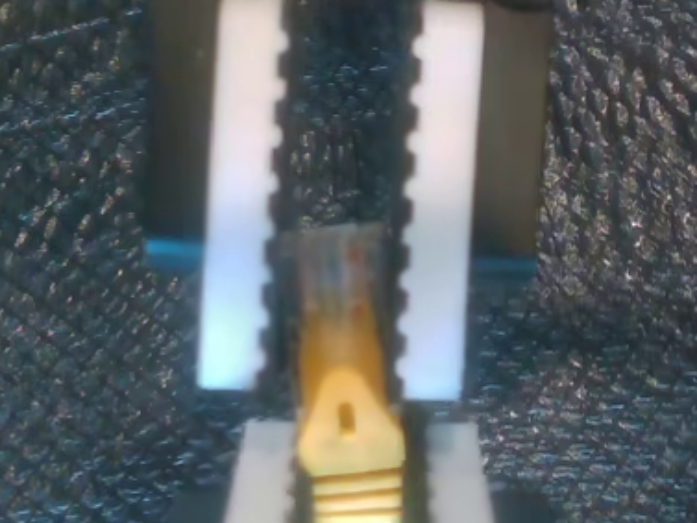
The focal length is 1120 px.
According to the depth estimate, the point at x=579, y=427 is 38.7 centimeters from the camera.
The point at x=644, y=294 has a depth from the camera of 39.6 centimeters.
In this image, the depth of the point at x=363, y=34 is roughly 41.9 centimeters.
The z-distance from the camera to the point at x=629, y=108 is 40.9 centimeters.
